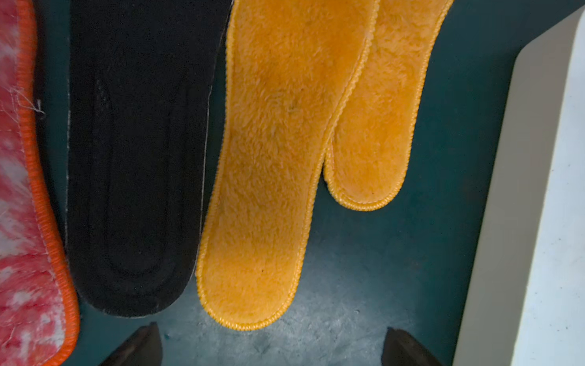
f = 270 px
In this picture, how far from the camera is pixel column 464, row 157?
About 18.5 centimetres from the camera.
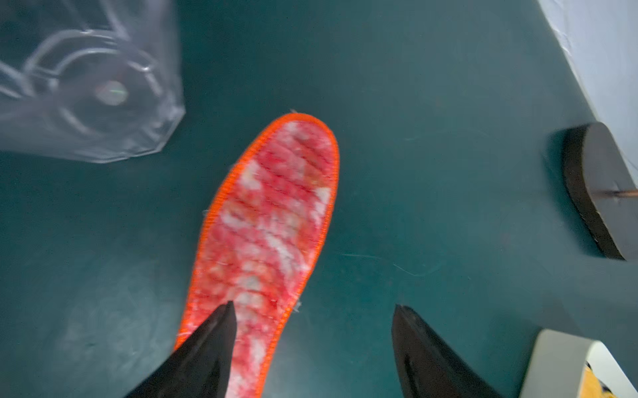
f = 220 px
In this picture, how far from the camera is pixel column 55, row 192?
About 10.7 centimetres from the camera.
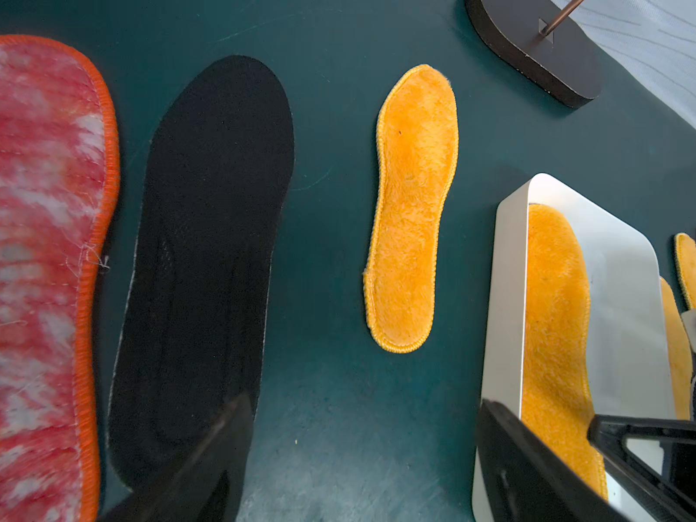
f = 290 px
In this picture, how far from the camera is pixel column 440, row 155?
About 24.3 centimetres from the camera.
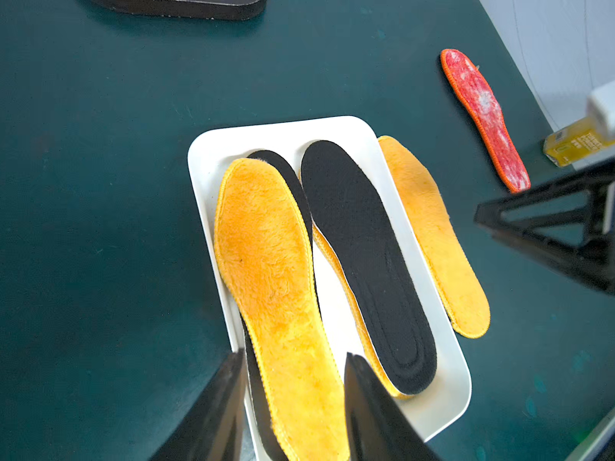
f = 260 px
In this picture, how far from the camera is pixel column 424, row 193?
About 31.5 centimetres from the camera.
